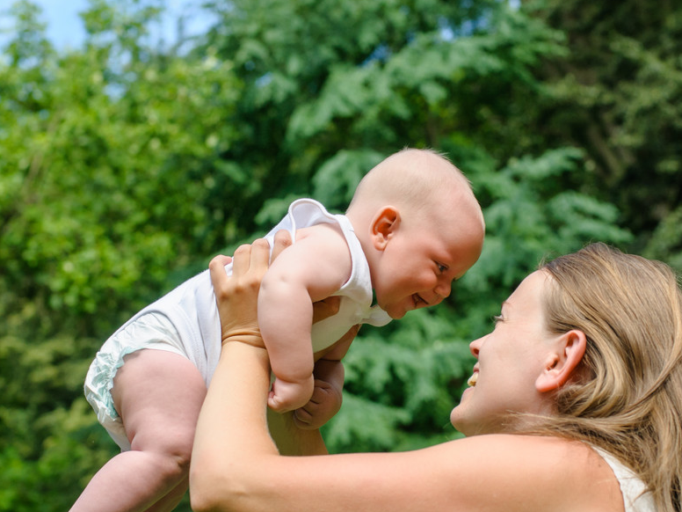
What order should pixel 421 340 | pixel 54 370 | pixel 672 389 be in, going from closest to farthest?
pixel 672 389
pixel 421 340
pixel 54 370

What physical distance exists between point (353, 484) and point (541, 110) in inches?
395

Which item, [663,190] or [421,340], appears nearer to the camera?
[421,340]

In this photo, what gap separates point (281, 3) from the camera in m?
7.49

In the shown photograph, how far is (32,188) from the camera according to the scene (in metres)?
9.19

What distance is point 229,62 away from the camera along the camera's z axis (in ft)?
27.1

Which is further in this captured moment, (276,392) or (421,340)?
(421,340)

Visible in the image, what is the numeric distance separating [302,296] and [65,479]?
31.3 feet

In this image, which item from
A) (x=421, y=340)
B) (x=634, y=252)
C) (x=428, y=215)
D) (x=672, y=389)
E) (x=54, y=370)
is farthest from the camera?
(x=54, y=370)

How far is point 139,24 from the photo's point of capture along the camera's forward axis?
976 cm

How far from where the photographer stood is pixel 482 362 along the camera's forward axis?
1466 millimetres

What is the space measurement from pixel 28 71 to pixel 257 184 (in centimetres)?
395

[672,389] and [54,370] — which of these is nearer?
[672,389]

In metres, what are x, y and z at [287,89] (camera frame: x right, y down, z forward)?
(-0.50, -1.57, 7.10)

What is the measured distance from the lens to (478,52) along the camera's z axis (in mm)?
7294

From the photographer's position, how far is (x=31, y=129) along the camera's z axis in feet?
30.4

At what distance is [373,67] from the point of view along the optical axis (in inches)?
281

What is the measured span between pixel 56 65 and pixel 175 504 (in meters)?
9.21

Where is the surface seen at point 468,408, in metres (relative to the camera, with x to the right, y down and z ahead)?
(0.25, 0.30, 1.45)

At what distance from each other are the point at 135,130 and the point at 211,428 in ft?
27.6

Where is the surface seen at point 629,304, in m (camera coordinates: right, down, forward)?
(0.55, 0.09, 1.43)

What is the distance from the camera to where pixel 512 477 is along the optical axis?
1.18 metres

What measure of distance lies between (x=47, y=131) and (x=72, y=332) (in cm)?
666
